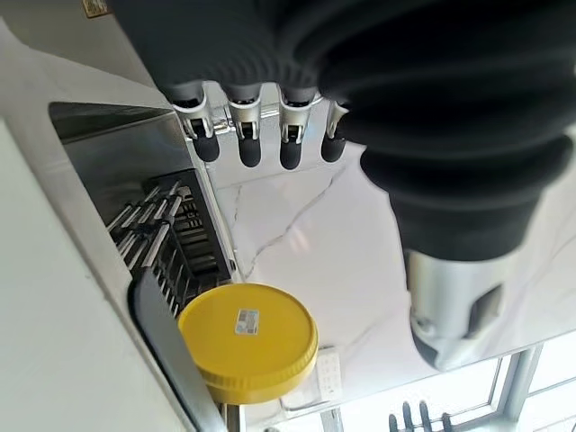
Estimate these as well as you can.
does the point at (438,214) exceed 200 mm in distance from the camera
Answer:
no
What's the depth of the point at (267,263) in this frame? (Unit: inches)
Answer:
27.4 in
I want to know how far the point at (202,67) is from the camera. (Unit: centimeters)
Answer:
7.7 cm
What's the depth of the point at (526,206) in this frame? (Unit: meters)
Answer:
0.061 m
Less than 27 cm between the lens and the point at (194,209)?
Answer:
no
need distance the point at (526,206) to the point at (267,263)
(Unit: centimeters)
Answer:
65.0 cm
